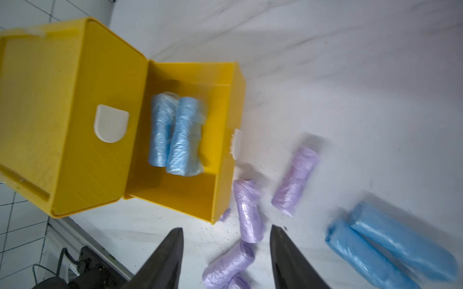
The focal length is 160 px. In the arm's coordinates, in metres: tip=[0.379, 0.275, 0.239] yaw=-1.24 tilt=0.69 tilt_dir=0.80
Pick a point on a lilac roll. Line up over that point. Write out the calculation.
Lilac roll: pixel (287, 197)
Going straight down, the gripper lands at: (269, 191)
Offset right in the picture: about 0.031 m
Offset up in the picture: about -0.003 m
Picture right, in the arm's axes = (cos(yaw), sin(yaw)) = (cos(-1.24), sin(-1.24)) = (0.325, -0.946)
Picture up, in the arm's axes = (-sin(yaw), cos(yaw)) = (0.946, 0.325)
Move = offset right * picture right + offset up * picture up = 0.031 * (0.325, -0.946) + (-0.003) * (0.946, 0.325) = (0.007, -0.030) m
Target = tip + move = (0.379, 0.275) + (0.007, -0.030) = (0.386, 0.245) m
Distance to move = sqrt(0.007^2 + (-0.030)^2) = 0.031 m
Lined up before the move (within 0.02 m)? 0.031 >= 0.02, so no
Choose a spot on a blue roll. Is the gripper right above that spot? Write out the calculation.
Blue roll: pixel (415, 250)
Going straight down, the gripper lands at: (269, 191)
Offset right in the picture: about 0.178 m
Offset up in the picture: about -0.054 m
Picture right, in the arm's axes = (cos(yaw), sin(yaw)) = (cos(-1.24), sin(-1.24)) = (0.325, -0.946)
Picture up, in the arm's axes = (-sin(yaw), cos(yaw)) = (0.946, 0.325)
Move = offset right * picture right + offset up * picture up = 0.178 * (0.325, -0.946) + (-0.054) * (0.946, 0.325) = (0.007, -0.186) m
Target = tip + move = (0.379, 0.275) + (0.007, -0.186) = (0.386, 0.089) m
Distance to move = sqrt(0.007^2 + (-0.186)^2) = 0.186 m
Lined up (within 0.02 m)? 0.186 >= 0.02, so no
